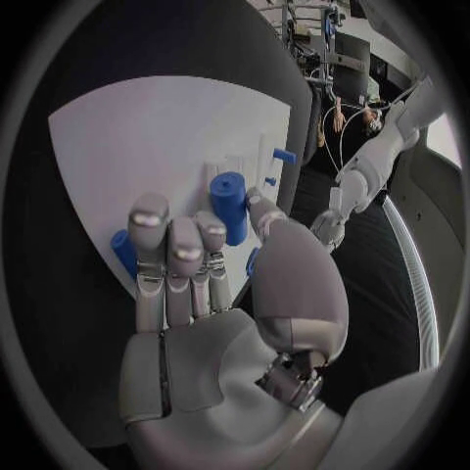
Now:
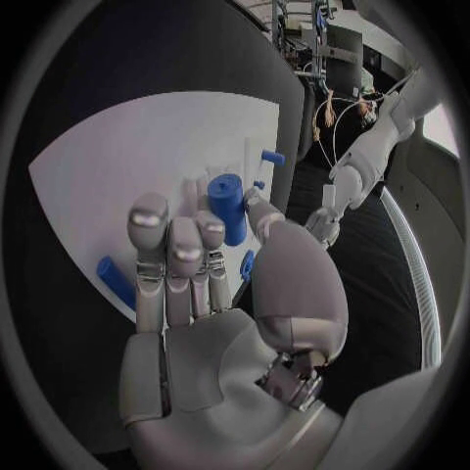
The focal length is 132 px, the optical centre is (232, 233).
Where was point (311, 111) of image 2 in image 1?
[317, 116]
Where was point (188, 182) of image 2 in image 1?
[204, 167]
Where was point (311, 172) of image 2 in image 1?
[314, 178]
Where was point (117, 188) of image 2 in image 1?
[137, 160]
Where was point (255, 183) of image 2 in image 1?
[266, 179]
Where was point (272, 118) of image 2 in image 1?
[282, 118]
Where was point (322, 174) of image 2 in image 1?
[326, 180]
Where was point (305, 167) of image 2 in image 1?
[308, 172]
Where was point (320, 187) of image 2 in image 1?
[326, 190]
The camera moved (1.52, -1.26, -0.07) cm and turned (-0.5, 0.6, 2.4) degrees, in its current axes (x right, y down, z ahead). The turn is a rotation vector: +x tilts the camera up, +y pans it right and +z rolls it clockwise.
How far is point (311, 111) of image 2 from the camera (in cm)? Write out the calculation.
In image 1: (317, 116)
Lens distortion: too large to triangulate
Estimated depth ≈ 95.1 cm
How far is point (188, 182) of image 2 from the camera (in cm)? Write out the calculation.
In image 1: (204, 167)
Lens distortion: too large to triangulate
Estimated depth ≈ 13.1 cm
